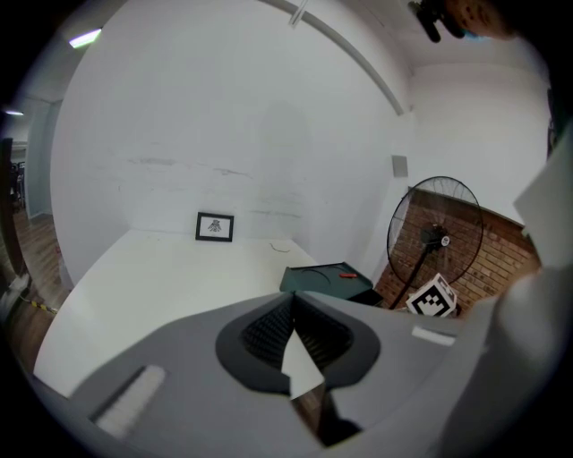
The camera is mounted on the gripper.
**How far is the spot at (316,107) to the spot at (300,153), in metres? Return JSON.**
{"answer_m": 0.27}

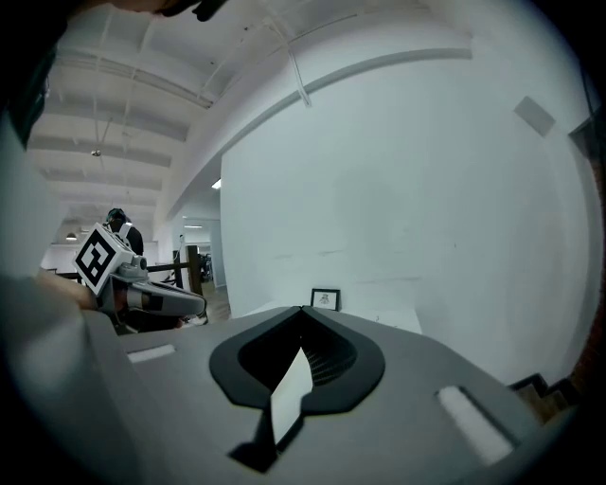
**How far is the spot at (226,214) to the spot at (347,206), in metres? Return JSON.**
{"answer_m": 1.02}

